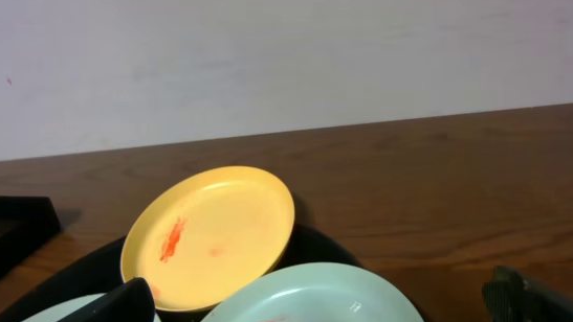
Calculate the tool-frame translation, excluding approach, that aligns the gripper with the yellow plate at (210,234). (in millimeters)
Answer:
It's 109mm to the left and 138mm down in the gripper's frame.
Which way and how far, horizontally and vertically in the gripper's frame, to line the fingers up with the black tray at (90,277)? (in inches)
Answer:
To center the black tray at (90,277) on the tool axis, the gripper moves 9.3in to the left and 7.0in down.
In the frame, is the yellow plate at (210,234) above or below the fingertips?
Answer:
In the frame, the yellow plate at (210,234) is above the fingertips.
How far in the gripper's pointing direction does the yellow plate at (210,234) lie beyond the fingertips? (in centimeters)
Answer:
Something like 23.4cm.
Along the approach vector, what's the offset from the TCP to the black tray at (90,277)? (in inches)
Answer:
It's 8.2in.
